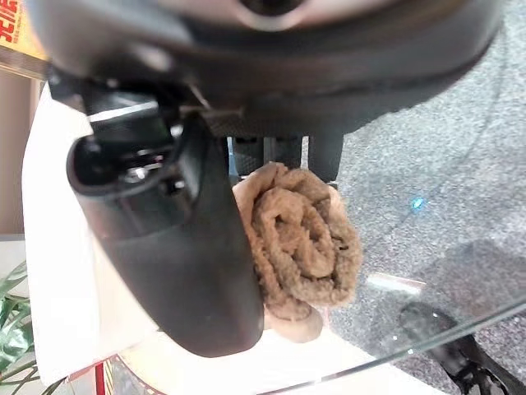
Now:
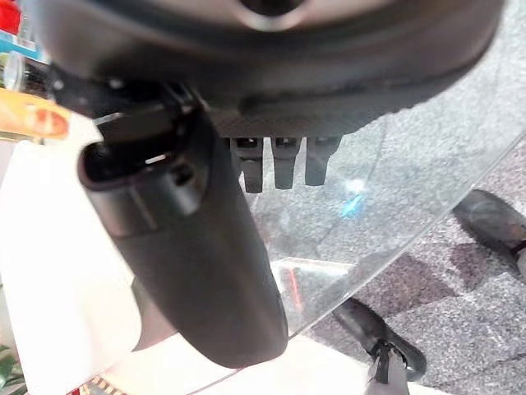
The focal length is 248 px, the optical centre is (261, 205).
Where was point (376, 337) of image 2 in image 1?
[464, 358]
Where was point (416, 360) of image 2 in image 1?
[516, 392]
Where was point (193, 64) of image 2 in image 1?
on the gripper
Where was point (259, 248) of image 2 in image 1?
moved
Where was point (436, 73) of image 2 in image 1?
on the gripper
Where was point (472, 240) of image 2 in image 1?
out of view
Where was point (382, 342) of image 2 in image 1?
[474, 366]
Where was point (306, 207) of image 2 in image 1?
[372, 185]
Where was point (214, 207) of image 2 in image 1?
on the gripper
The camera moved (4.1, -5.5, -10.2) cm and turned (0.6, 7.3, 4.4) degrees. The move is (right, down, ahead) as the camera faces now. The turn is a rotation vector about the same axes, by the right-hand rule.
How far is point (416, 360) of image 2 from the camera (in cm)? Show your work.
In image 1: (516, 392)
Lens distortion: too large to triangulate
Depth by eye ≈ 49.2 cm
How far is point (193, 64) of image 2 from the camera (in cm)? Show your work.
In image 1: it moves with the camera, so can't triangulate
Depth by eye ≈ 4.7 cm
